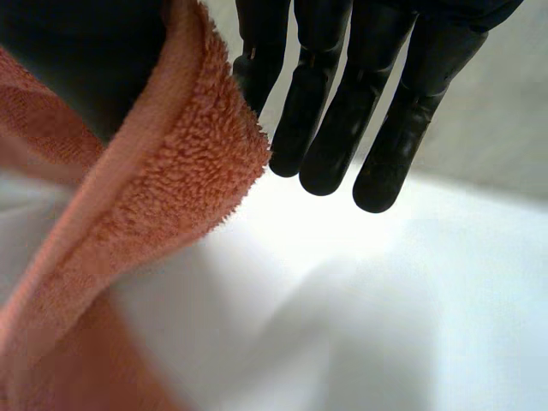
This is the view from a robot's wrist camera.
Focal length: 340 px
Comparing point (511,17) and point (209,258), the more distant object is point (511,17).
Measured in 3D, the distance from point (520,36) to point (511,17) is 28 millimeters.
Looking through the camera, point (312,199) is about 438 millimeters away.
